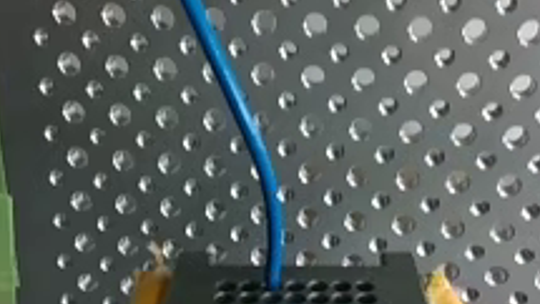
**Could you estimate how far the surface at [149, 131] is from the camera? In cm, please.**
31.7 centimetres, roughly.

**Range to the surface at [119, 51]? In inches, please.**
Estimated at 12.1 inches.

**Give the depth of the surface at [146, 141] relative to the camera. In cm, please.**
It's 32.1 centimetres away.

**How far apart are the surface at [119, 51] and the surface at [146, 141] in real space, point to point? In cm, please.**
I get 3.9 centimetres.

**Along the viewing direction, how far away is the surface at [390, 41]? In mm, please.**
It's 290 millimetres away.

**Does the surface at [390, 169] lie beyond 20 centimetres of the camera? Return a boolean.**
True

